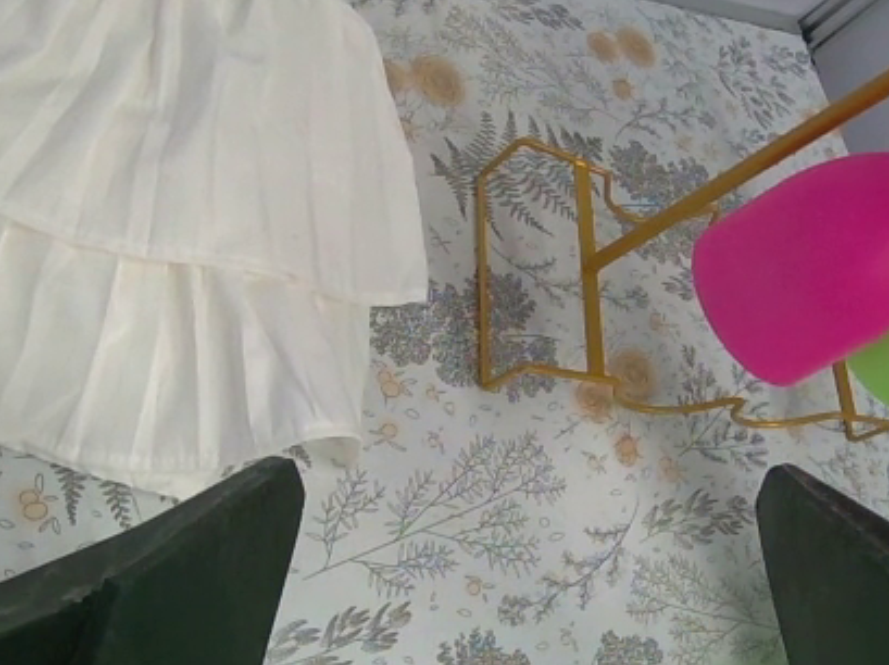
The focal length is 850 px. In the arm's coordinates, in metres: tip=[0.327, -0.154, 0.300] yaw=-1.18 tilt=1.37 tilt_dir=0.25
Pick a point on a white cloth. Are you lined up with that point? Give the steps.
White cloth: pixel (116, 83)
Going straight down, the gripper lands at: (166, 654)
Error right in the picture ≈ -0.078 m
Error up in the picture ≈ 0.246 m
Picture right, in the arm's axes = (cos(yaw), sin(yaw)) = (cos(-1.18), sin(-1.18)) = (0.381, -0.925)
Picture up, in the arm's axes = (-sin(yaw), cos(yaw)) = (0.925, 0.381)
Move = error right * picture right + error up * picture up = -0.078 * (0.381, -0.925) + 0.246 * (0.925, 0.381) = (0.198, 0.166) m
Target = tip + move = (0.327, -0.154) + (0.198, 0.166) = (0.525, 0.012) m
Length of the move = sqrt(0.198^2 + 0.166^2) = 0.258 m
Lined up (within 0.02 m)? 0.258 >= 0.02, so no
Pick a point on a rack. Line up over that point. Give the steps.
Rack: pixel (846, 109)
Going straight down, the gripper lands at: (166, 654)
Error right in the picture ≈ 0.186 m
Error up in the picture ≈ 0.209 m
Picture right, in the arm's axes = (cos(yaw), sin(yaw)) = (cos(-1.18), sin(-1.18)) = (0.381, -0.925)
Picture up, in the arm's axes = (-sin(yaw), cos(yaw)) = (0.925, 0.381)
Move = error right * picture right + error up * picture up = 0.186 * (0.381, -0.925) + 0.209 * (0.925, 0.381) = (0.264, -0.092) m
Target = tip + move = (0.327, -0.154) + (0.264, -0.092) = (0.591, -0.246) m
Length of the move = sqrt(0.264^2 + (-0.092)^2) = 0.280 m
Lined up before moving (within 0.02 m)? 0.280 >= 0.02, so no
